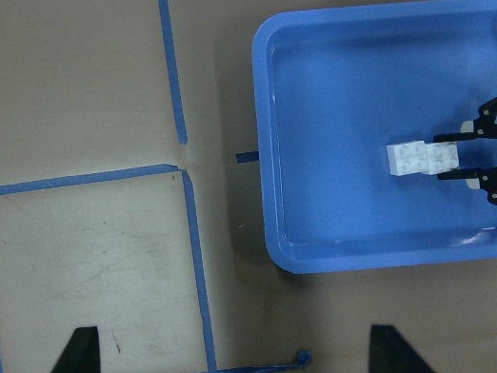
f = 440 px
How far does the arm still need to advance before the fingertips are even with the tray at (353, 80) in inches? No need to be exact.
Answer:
~13 inches
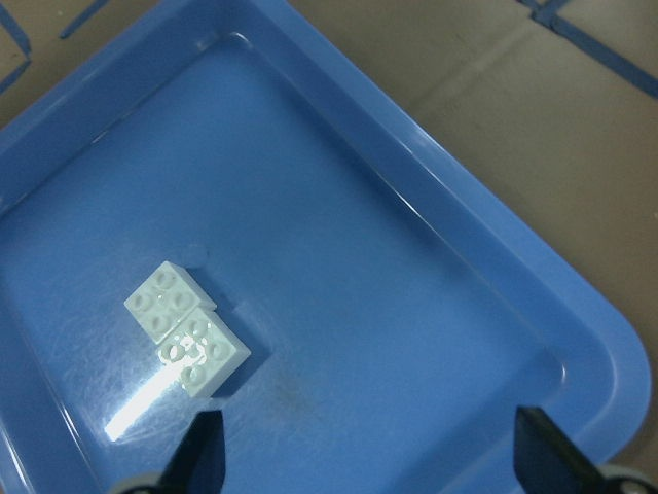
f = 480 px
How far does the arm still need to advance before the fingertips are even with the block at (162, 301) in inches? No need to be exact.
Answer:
~3 inches
